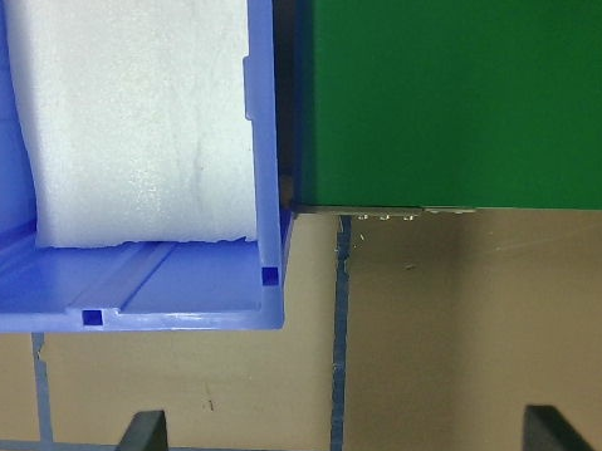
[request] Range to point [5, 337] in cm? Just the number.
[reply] 46.7
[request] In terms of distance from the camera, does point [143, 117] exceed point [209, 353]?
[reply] no
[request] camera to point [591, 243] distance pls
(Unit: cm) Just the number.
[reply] 43.4
